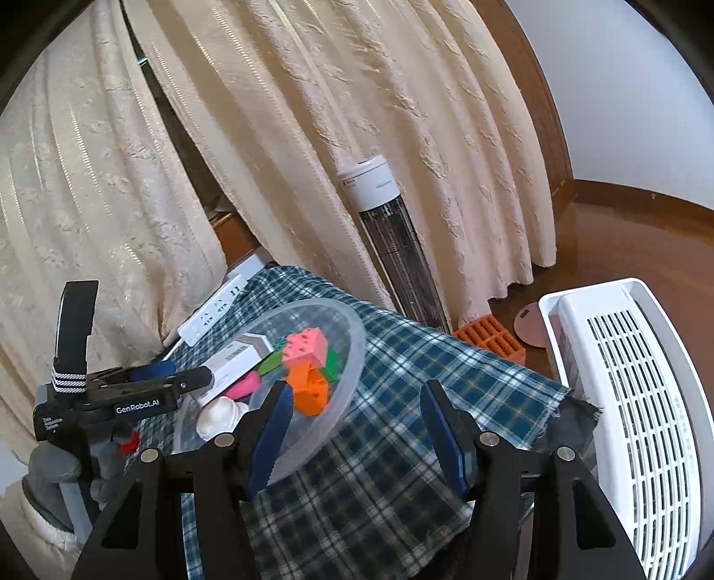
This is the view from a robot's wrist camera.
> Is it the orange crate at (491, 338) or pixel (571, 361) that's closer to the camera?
pixel (571, 361)
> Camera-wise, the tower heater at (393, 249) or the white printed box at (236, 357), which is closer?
white printed box
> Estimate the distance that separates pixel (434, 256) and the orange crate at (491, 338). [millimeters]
374
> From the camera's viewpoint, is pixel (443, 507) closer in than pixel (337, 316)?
yes
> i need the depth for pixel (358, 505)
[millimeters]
136
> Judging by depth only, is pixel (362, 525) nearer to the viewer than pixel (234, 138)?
yes
